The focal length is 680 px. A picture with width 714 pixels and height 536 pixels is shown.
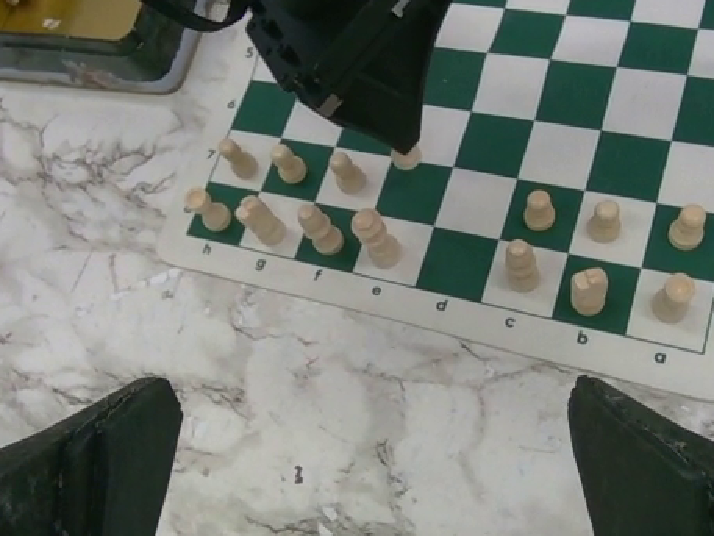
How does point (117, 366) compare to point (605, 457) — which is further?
point (117, 366)

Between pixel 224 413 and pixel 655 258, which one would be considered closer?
pixel 655 258

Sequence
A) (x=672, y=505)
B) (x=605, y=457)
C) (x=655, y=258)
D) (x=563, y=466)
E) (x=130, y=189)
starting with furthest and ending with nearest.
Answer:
(x=130, y=189)
(x=655, y=258)
(x=563, y=466)
(x=605, y=457)
(x=672, y=505)

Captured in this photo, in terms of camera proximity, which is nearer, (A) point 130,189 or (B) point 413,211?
(B) point 413,211

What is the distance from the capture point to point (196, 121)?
17.79 inches

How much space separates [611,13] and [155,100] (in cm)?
29.4

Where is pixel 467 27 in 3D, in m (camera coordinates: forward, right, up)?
(0.416, 0.068, 0.146)

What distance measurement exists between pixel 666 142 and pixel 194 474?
31.0 cm

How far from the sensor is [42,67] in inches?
18.81

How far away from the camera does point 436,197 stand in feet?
1.254

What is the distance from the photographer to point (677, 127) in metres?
0.357

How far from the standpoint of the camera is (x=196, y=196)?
39.3cm

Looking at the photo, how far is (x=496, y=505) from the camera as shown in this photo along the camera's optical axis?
318 mm

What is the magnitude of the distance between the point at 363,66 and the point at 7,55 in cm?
31.8

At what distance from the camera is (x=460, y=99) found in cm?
40.0

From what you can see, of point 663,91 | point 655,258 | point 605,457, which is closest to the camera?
point 605,457

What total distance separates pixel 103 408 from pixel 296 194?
294 millimetres

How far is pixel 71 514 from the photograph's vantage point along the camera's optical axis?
0.102 m

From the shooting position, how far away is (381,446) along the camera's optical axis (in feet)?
1.128

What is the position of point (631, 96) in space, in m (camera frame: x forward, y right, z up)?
(0.370, 0.152, 0.095)

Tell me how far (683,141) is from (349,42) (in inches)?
7.95

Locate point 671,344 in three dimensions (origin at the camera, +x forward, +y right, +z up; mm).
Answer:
(320, 153, -37)

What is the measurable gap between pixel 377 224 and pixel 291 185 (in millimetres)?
93
